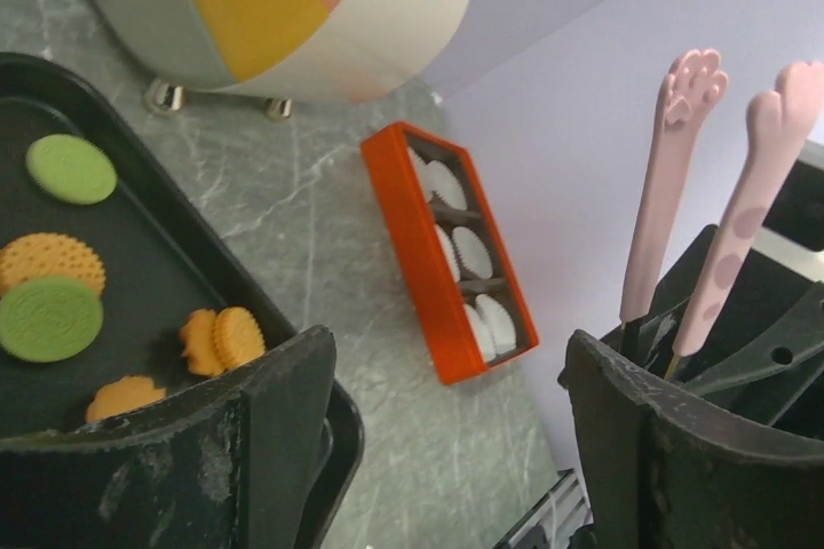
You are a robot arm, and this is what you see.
> Which side of the baking tray at pixel (175, 273) do I nudge, left or right, so it ends up closer to the middle of the image?
left
> In standard image coordinates, is the x value of the green round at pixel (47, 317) greater than half the image width?
no
> If a rail moved the gripper sideways until it reached the green round, would it carry the gripper right or left in the camera image?
left
